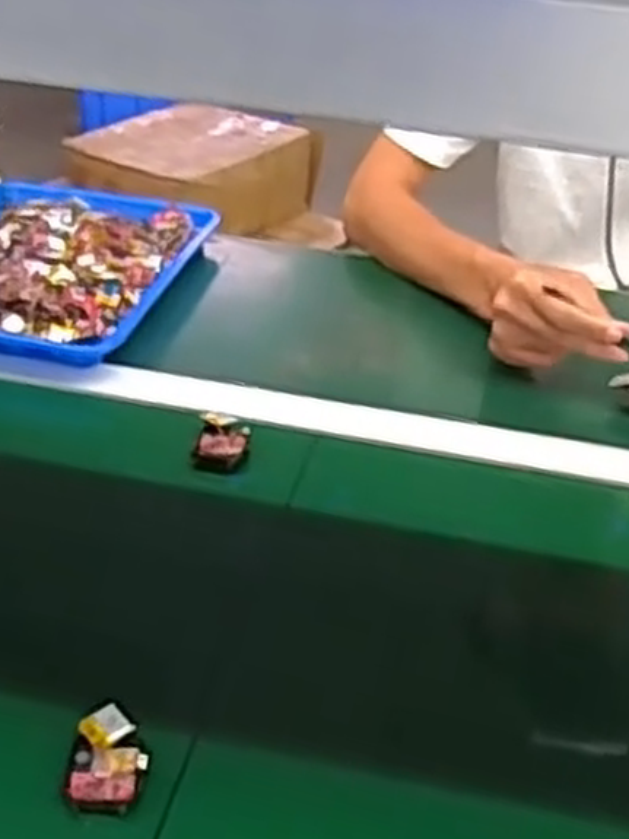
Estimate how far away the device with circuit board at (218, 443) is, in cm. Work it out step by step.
Edge pixels: (230, 416), (215, 473)
Real size ≈ 4.2 cm
Size in the image = √((230 − 215)² + (473 − 416)²) = 59 px
Focal length ≈ 1130 px
Depth = focal length × real size / size in the image = 1130 × 4.2 / 59 = 80.4 cm
